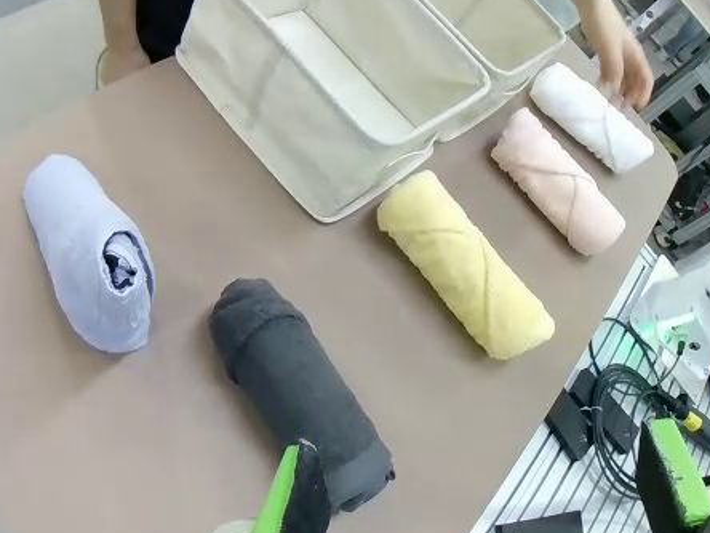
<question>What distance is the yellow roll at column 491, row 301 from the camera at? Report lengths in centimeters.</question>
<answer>58.9 cm.</answer>
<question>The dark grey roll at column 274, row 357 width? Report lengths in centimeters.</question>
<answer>7.0 cm.</answer>
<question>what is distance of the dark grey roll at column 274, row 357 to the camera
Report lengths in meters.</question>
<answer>0.443 m.</answer>
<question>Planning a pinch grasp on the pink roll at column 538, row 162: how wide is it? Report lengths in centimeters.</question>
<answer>7.9 cm.</answer>
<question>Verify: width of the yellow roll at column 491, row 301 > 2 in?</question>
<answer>Yes.</answer>
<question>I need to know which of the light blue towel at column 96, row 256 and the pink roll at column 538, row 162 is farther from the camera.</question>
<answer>The pink roll.</answer>
